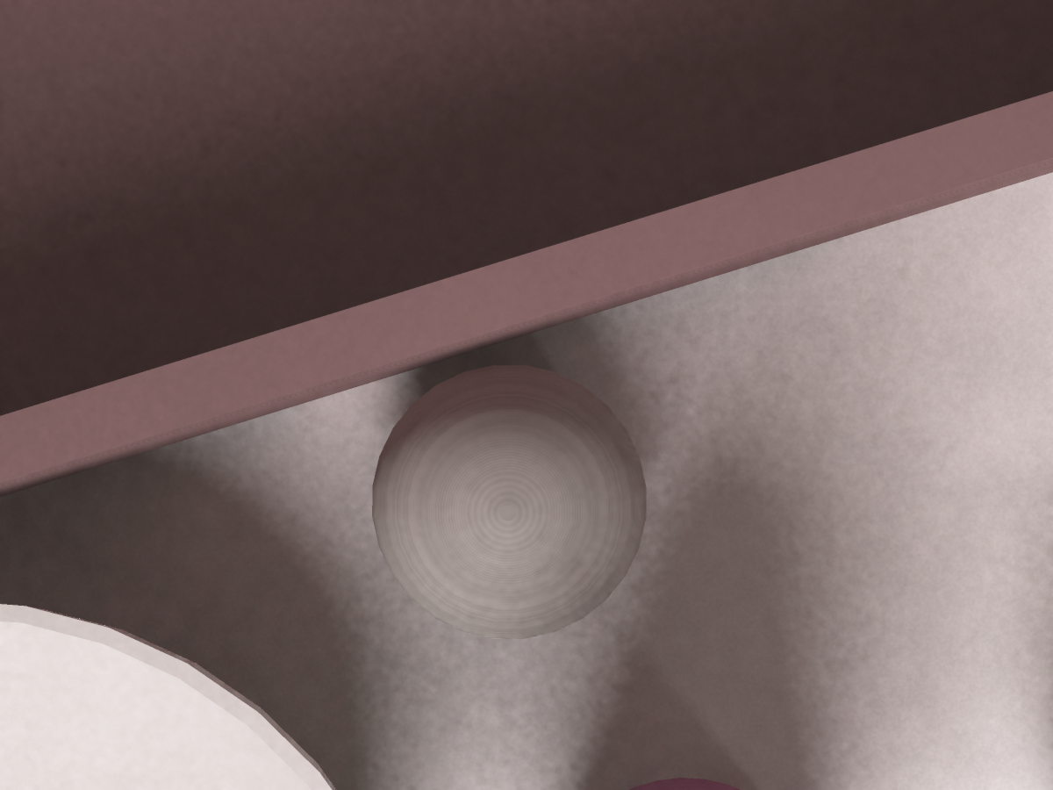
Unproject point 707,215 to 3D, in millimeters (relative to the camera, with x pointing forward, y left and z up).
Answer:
(239, -29, 29)

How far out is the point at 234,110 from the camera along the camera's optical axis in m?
0.310

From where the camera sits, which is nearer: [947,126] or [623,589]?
[947,126]

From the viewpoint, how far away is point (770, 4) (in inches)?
12.22

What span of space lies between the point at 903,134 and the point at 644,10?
60mm

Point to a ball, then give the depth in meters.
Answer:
[509,501], 0.261 meters

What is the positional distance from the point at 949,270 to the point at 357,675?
152mm

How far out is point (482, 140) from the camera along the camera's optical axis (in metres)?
0.310

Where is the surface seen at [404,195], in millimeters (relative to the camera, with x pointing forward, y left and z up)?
(311, 26, 42)

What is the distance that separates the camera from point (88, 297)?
0.311m

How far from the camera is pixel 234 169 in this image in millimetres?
310

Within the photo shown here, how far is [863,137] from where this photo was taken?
311 millimetres

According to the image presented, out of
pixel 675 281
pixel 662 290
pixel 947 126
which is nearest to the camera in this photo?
pixel 947 126

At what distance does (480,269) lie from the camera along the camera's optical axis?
0.239 meters

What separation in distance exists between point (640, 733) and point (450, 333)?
0.117 metres

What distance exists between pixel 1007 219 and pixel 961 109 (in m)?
0.025

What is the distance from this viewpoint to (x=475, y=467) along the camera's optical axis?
26.3 cm

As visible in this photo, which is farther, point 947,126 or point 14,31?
point 14,31
